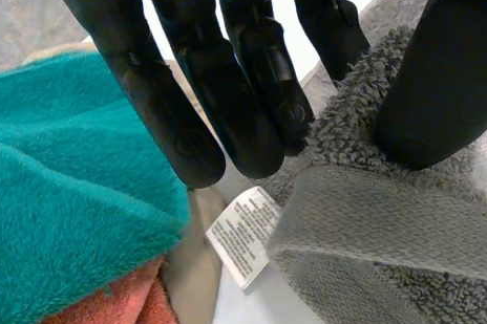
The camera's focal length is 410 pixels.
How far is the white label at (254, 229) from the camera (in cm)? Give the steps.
Real span ≈ 4.3 cm
Edges: (222, 262), (278, 205)
Apparent span = √((278 - 222)² + (262 - 205)²) = 80 px
Distance from the camera = focal length × real span / apparent span = 410 × 4.3 / 80 = 22.0 cm
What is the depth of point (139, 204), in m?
0.200
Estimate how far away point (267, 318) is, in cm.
20.1
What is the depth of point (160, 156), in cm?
24.3
